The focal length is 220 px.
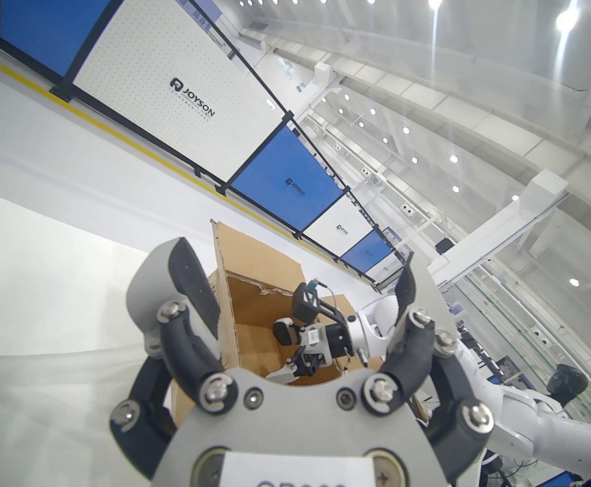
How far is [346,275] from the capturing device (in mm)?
4749

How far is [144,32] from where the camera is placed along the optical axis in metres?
1.444

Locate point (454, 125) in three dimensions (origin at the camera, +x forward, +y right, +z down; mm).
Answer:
(6849, 4955, -3833)

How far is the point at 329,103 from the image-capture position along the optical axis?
30.312 ft

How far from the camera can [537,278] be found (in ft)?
22.768

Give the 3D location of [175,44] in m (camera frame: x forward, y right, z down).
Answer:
(1.564, -0.959, -1.522)

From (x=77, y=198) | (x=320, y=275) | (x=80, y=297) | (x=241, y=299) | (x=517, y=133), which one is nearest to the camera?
(x=80, y=297)

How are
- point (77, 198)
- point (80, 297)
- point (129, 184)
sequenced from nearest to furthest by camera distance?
point (80, 297) < point (77, 198) < point (129, 184)

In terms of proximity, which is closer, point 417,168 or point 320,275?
point 320,275

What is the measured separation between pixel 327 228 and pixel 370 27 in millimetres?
7869

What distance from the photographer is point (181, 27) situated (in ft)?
4.955

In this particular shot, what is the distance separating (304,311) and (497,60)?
869.3 cm

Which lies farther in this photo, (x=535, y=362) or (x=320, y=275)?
(x=535, y=362)

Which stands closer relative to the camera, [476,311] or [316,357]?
[316,357]

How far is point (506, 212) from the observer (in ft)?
18.630

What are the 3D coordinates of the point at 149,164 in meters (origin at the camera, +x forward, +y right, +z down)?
(1.848, -1.309, -0.685)

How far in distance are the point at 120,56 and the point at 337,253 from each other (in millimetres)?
4097

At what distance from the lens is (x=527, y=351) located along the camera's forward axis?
6642mm

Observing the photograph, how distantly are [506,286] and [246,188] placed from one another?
30.242 feet

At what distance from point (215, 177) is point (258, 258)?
224.4 cm

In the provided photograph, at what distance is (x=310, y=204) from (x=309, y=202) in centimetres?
6.4

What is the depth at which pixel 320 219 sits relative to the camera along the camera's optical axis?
366.0 centimetres

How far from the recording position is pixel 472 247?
6024 mm
